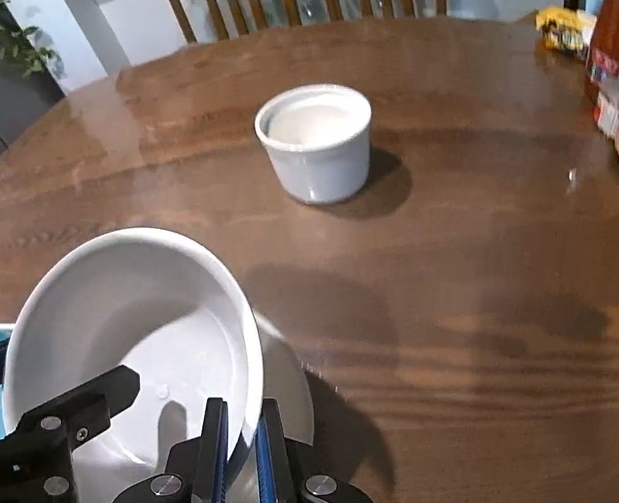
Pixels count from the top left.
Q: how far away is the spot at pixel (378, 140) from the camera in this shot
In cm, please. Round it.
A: 34 centimeters.
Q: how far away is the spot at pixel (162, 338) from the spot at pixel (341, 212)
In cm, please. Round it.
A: 17 centimeters.
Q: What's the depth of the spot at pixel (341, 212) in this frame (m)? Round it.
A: 0.29 meters.
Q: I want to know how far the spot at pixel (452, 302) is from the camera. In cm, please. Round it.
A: 23 centimeters.
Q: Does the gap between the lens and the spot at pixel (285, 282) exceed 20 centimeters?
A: Yep.
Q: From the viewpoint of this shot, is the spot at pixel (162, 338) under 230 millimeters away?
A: Yep.
